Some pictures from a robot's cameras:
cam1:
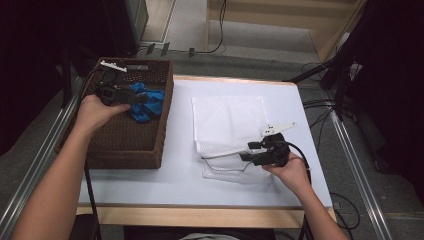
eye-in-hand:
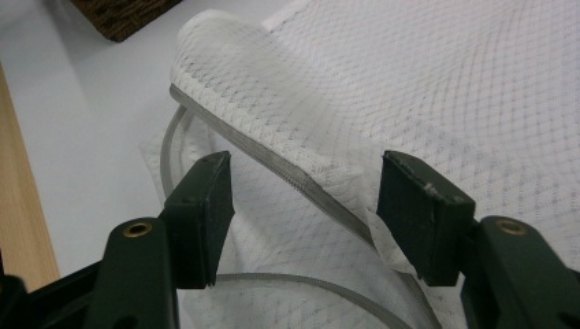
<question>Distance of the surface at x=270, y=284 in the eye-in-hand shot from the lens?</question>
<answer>0.153 m</answer>
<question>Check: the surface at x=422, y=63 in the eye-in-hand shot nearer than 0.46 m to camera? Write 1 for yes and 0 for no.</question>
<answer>1</answer>
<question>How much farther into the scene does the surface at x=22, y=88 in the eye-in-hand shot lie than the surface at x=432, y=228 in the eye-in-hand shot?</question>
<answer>0.213 m</answer>
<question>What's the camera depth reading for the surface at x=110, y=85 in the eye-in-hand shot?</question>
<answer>0.257 m</answer>
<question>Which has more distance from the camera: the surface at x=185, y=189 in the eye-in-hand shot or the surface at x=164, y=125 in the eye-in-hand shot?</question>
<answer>the surface at x=164, y=125 in the eye-in-hand shot</answer>
